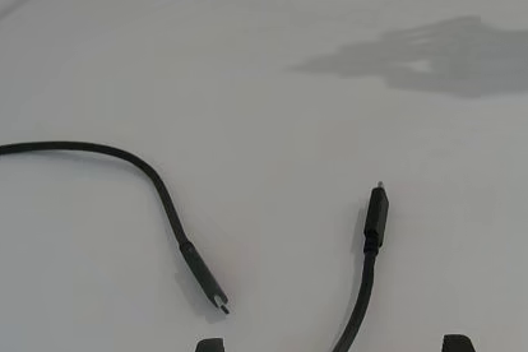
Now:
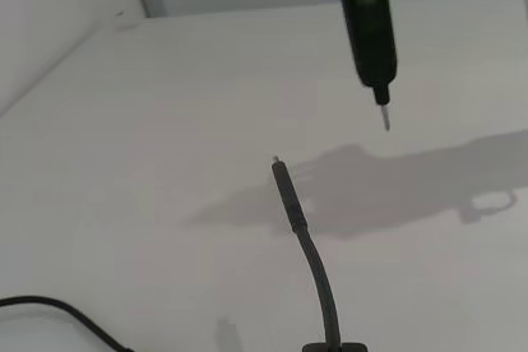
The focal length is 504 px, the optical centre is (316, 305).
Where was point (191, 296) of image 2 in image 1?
[303, 135]
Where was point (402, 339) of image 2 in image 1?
[525, 193]
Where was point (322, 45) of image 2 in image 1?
out of view
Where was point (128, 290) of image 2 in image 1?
[236, 124]
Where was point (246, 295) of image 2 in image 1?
[361, 139]
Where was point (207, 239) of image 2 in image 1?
[318, 86]
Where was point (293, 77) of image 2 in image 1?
out of view
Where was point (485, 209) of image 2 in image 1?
out of view
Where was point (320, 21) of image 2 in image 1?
out of view
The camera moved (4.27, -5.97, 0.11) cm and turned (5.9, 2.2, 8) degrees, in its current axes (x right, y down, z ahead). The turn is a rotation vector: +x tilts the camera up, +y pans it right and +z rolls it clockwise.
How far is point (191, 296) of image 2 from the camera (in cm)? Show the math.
In image 1: (303, 135)
Lens distortion: small
Corrected for the turn = (303, 135) rotated by (-5.9, -2.2, -8) degrees = (265, 195)
Shift in y = 195 - 296 = -101 px
Pixels from centre = 195 - 305 = -110 px
Depth = (focal length * move down - pixels from centre * move ahead) / shift = (504 * (-5.97) - (-110) * 0.11) / (-101) = (-3008.88 - (-12.1)) / (-101) = -2996.78 / (-101) = 29.7 cm
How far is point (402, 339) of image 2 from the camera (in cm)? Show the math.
In image 1: (525, 193)
Lens distortion: small
Corrected for the turn = (525, 193) rotated by (-5.9, -2.2, -8) degrees = (485, 222)
Shift in y = 222 - 339 = -117 px
Pixels from centre = 222 - 305 = -83 px
Depth = (focal length * move down - pixels from centre * move ahead) / shift = (504 * (-5.97) - (-83) * 0.11) / (-117) = (-3008.88 - (-9.13)) / (-117) = -2999.75 / (-117) = 25.6 cm
